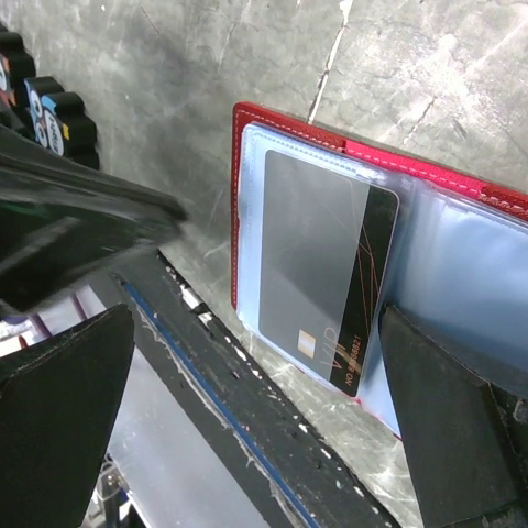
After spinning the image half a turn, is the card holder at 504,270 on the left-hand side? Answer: yes
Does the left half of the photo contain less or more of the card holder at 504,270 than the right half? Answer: less
